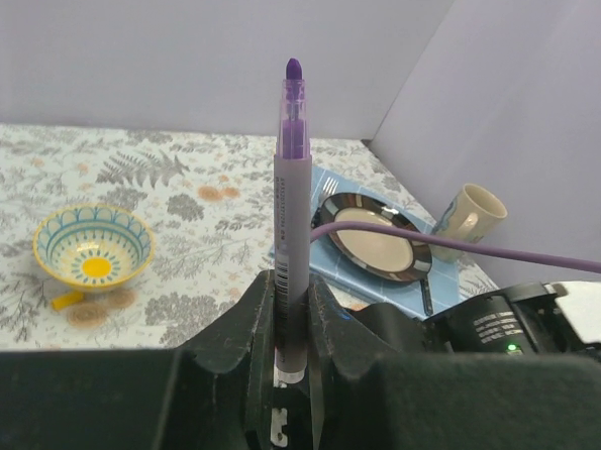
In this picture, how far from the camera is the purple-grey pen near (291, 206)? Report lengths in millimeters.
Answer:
117 mm
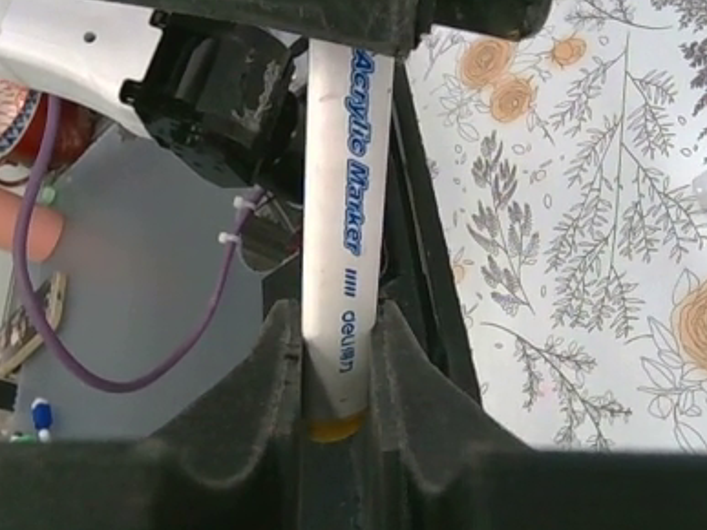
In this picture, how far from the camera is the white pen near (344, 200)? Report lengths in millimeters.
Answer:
118 mm
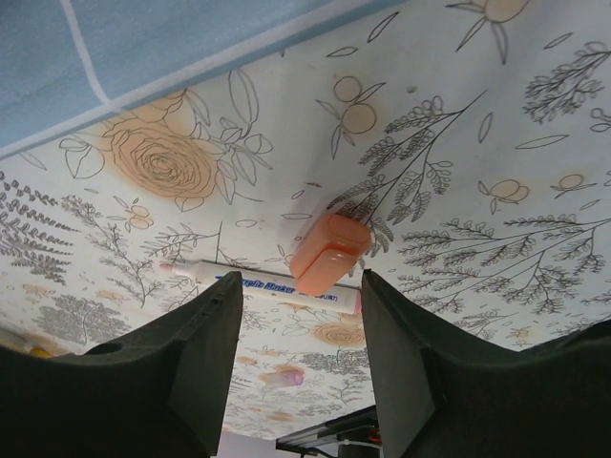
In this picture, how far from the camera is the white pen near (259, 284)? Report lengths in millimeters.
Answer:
197 mm
